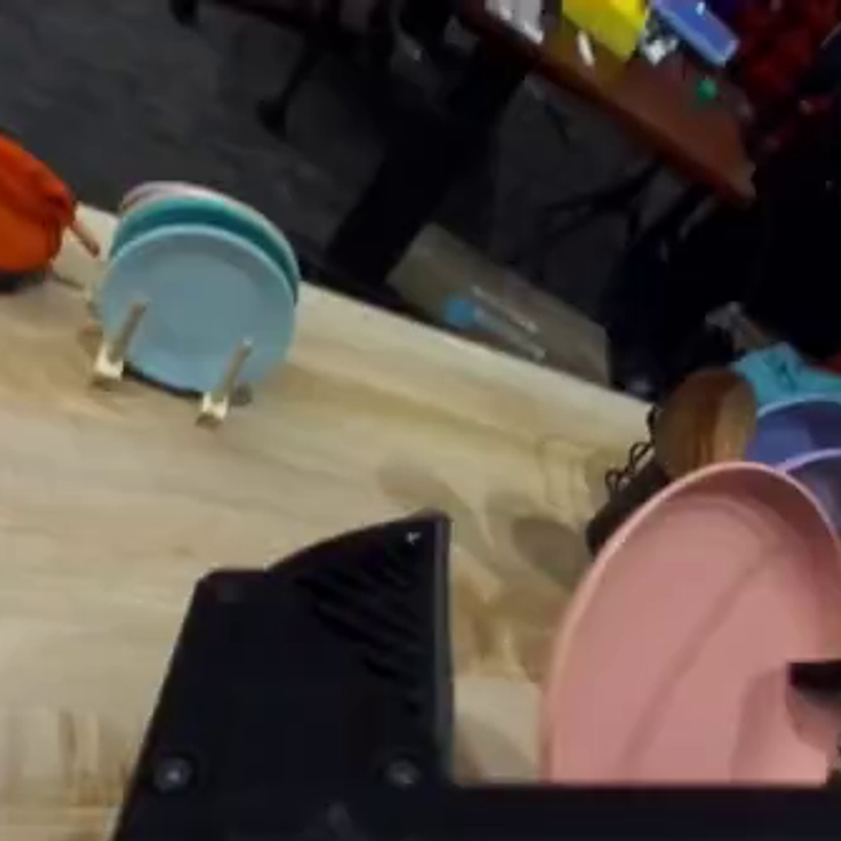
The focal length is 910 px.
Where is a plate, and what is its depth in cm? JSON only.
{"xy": [209, 287], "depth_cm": 54.3}
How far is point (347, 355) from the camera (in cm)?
70.9
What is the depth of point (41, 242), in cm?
54.6
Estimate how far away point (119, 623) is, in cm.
49.1
